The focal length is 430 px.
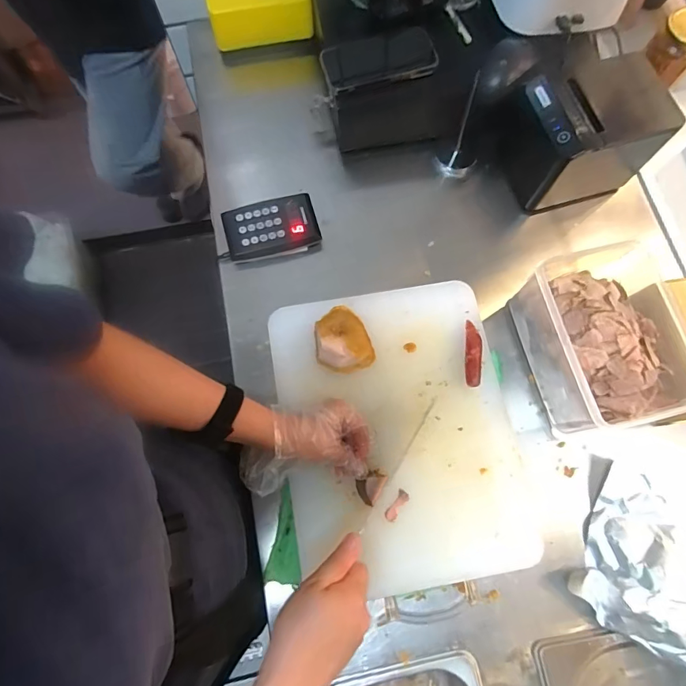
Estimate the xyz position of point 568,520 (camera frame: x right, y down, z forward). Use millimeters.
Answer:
(274, 216, 517)

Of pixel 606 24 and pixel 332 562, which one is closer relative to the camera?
pixel 332 562

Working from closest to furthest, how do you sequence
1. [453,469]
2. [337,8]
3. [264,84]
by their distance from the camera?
1. [453,469]
2. [337,8]
3. [264,84]

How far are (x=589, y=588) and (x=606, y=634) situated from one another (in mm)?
54

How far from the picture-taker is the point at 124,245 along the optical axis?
5.116 feet

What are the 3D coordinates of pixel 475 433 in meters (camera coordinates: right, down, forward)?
(0.162, 0.110, 0.521)

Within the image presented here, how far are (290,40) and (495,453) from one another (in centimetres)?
73.3

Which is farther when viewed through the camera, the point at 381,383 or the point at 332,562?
the point at 381,383

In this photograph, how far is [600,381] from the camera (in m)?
0.48

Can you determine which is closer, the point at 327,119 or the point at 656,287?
the point at 656,287

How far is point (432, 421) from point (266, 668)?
0.30 metres

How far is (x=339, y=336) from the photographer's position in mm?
528

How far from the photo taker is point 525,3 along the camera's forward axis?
0.55 meters

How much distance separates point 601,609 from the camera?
0.47 metres

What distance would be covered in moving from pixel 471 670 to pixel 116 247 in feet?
5.33

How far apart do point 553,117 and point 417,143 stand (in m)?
0.20

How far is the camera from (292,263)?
626 millimetres

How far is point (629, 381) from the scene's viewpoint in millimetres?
470

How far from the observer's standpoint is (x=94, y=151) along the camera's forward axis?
1.09 meters

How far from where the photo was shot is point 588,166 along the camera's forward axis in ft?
1.79

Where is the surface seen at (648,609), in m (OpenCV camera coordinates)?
(0.325, 0.283, 0.452)

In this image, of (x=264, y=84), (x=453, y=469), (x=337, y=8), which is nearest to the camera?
(x=453, y=469)

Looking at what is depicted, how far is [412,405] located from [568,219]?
37.5 cm
